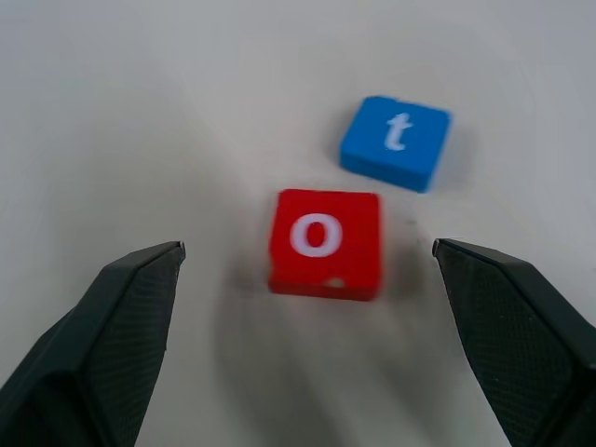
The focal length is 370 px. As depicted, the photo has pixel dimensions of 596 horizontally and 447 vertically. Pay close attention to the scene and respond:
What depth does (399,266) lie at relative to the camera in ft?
0.371

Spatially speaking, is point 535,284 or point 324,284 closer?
point 535,284

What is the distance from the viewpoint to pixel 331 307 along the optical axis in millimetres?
109

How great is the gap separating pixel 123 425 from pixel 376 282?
0.218 feet

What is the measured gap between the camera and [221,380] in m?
0.101

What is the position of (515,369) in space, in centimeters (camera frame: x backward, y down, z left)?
(-6.8, 2.7, -4.1)

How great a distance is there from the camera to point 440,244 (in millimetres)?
96

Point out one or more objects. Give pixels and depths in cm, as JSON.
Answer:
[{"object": "block", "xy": [325, 242], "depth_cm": 10.6}]

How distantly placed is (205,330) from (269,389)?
0.084ft

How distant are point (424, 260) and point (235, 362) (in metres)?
0.064

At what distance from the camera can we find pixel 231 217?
127 mm

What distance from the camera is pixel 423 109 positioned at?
128mm

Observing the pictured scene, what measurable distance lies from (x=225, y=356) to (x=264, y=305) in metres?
0.018

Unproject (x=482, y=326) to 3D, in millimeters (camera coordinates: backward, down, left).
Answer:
(-79, 22, -41)

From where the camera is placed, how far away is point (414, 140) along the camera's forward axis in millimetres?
122

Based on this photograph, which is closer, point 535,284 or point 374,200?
point 535,284

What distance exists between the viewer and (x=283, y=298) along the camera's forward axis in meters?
0.111

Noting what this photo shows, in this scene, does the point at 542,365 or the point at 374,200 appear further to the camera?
the point at 374,200
